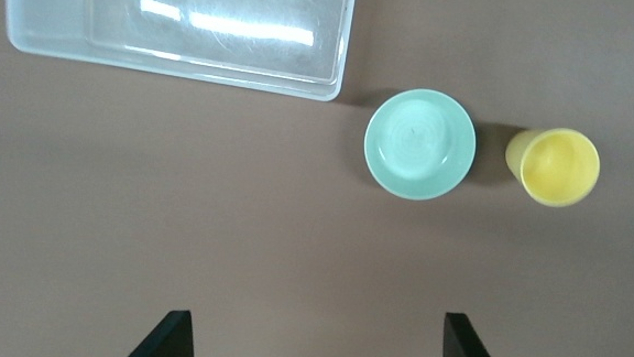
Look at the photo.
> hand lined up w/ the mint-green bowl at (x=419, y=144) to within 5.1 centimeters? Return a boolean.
False
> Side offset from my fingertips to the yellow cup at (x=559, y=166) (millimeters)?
right 246
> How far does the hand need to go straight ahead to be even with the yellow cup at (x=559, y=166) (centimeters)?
30.7
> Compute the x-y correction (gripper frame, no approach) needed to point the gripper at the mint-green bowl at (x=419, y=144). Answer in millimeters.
right 98, then up 69
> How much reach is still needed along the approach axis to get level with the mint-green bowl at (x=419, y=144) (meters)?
0.347
